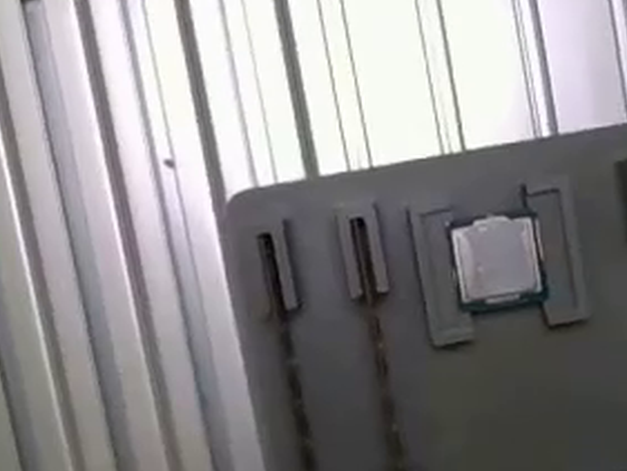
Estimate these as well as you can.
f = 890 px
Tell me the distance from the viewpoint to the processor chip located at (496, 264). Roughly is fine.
Its depth is about 344 mm.
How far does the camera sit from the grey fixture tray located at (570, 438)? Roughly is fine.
I'd estimate 352 mm.
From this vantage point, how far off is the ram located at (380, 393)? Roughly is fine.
That's 356 mm.
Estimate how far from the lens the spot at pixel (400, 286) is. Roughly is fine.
Somewhere near 355 mm.
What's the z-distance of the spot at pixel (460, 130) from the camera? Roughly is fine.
The depth is 363 mm.
